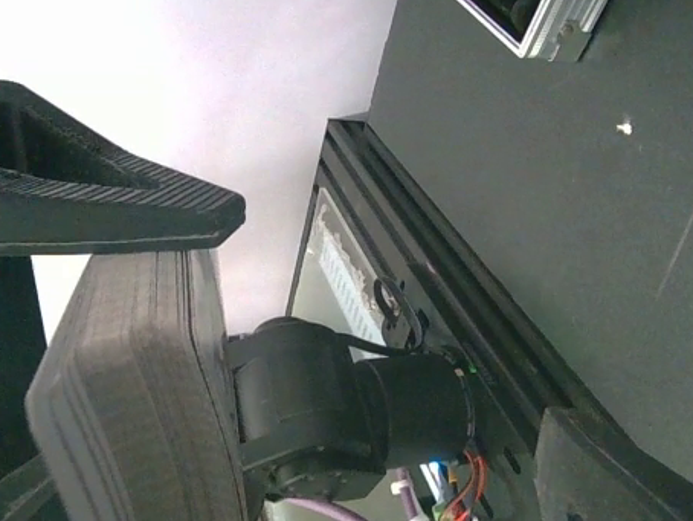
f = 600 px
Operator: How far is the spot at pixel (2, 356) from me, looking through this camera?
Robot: Roughly 14.6 centimeters.
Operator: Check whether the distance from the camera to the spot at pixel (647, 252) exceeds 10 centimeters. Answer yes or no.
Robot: Yes
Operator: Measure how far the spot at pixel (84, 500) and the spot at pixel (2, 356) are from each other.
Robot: That's roughly 9.7 centimeters.
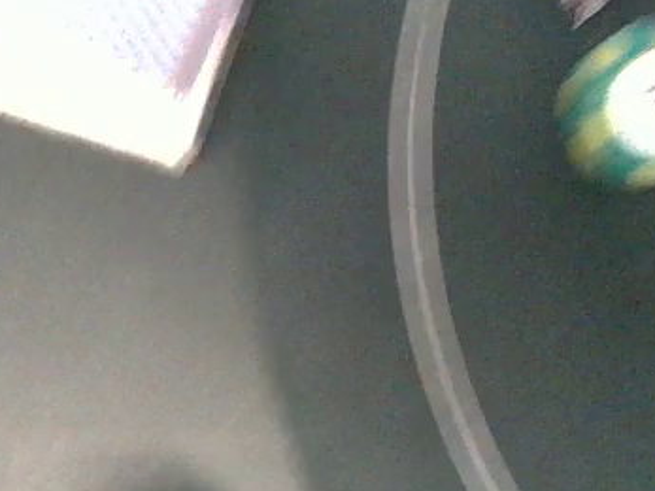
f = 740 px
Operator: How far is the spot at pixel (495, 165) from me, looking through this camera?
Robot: Roughly 21.5 centimeters.
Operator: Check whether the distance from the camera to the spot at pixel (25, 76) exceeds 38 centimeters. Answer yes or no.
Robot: No
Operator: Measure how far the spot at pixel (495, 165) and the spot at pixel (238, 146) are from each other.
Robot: That's roughly 7.3 centimeters.
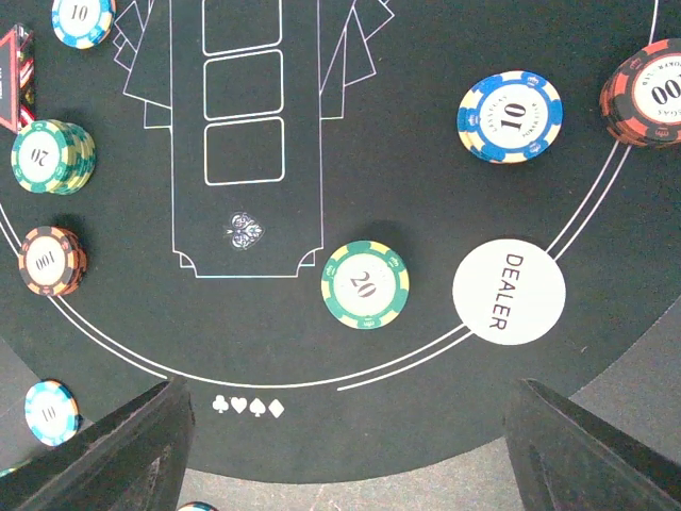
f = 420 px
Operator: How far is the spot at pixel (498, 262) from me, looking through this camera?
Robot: Roughly 18.6 centimeters.
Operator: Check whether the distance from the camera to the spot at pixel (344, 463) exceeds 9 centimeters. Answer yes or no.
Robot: Yes
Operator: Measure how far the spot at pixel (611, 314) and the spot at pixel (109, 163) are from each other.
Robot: That's roughly 27.1 centimeters.
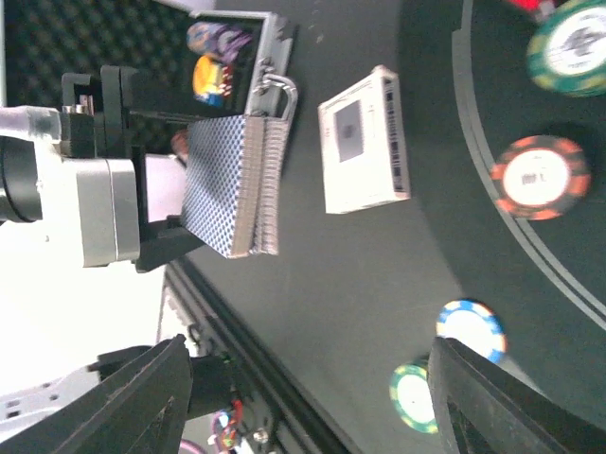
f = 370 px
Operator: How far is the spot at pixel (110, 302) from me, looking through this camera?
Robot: Roughly 66.1 centimeters.
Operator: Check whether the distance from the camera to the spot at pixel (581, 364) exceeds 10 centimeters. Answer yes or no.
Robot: Yes
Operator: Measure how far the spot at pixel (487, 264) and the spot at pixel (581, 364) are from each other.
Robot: That's roughly 6.2 centimeters.
